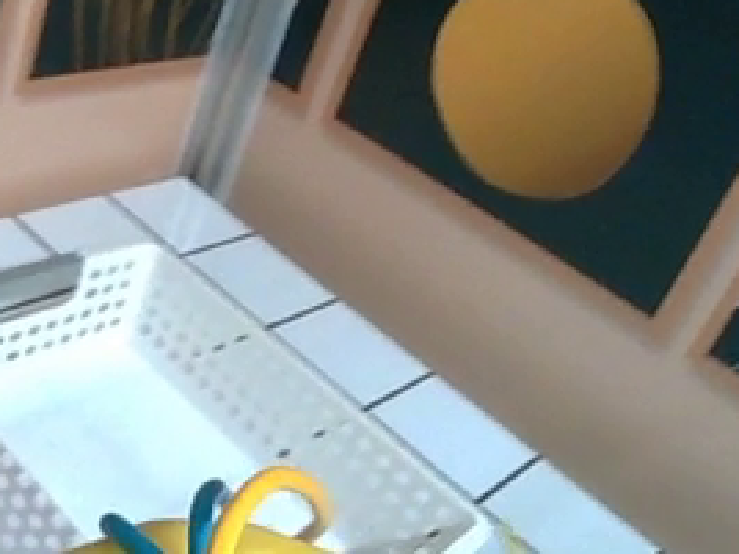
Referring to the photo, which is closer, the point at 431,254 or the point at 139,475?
the point at 139,475

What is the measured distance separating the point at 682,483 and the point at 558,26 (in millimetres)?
346

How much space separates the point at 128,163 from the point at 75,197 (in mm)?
68

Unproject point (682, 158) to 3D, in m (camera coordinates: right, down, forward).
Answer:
(0.214, -0.084, 0.802)

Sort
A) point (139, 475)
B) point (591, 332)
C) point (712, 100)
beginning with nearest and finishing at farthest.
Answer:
point (139, 475) < point (712, 100) < point (591, 332)

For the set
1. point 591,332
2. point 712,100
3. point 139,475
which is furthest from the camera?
point 591,332

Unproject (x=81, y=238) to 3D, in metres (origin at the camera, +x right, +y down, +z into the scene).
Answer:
(-0.229, -0.030, 0.849)

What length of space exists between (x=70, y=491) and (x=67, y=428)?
2.05 inches

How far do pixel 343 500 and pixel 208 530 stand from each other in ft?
1.99

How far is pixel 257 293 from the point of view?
2.889 feet

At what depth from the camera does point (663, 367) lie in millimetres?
848

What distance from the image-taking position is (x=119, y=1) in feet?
2.71

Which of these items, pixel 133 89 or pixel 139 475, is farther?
pixel 133 89

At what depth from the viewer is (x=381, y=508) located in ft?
2.20

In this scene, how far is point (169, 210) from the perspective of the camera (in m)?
0.94

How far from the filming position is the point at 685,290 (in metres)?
0.82

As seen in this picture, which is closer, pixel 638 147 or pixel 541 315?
pixel 638 147

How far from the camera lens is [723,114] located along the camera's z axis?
2.557 feet

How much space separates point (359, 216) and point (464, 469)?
0.847 feet

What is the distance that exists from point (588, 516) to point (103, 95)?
487mm

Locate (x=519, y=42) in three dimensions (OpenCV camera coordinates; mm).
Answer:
(111, -178, 845)

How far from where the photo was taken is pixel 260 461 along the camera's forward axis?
712mm

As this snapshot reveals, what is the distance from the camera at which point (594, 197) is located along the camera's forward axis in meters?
0.84
